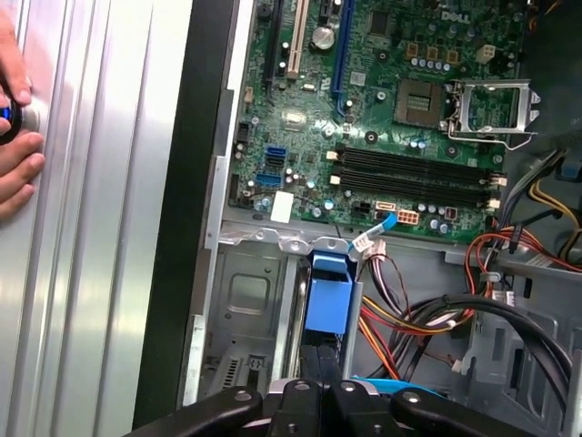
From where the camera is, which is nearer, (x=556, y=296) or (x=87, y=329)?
(x=556, y=296)

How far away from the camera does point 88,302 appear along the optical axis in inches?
13.22

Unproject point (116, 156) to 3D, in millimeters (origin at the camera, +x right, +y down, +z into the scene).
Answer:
(-164, -63, 336)

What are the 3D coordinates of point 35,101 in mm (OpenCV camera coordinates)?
(-237, -113, 330)

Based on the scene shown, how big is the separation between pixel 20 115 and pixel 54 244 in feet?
0.389

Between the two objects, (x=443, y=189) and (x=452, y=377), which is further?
(x=452, y=377)

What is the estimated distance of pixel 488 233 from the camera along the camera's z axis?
30.4cm

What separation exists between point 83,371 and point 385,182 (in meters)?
0.331

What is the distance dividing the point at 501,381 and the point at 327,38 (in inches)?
12.66

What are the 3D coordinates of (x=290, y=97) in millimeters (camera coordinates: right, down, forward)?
(0, -112, 320)

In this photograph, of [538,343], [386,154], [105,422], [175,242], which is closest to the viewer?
[175,242]

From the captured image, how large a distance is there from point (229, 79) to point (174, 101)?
0.191 meters

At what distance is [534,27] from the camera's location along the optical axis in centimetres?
32.0

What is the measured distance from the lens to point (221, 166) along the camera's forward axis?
0.171m

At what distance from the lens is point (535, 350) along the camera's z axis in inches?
9.23

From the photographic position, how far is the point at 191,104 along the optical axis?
0.164 m

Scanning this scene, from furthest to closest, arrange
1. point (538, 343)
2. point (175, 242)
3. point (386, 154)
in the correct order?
point (386, 154) > point (538, 343) > point (175, 242)

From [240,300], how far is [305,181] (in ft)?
0.410

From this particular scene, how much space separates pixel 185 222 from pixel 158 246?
0.053 feet

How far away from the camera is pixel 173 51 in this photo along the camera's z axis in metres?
0.338

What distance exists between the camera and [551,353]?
9.00 inches

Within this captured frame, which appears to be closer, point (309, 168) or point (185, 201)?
point (185, 201)

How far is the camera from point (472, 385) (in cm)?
32.9
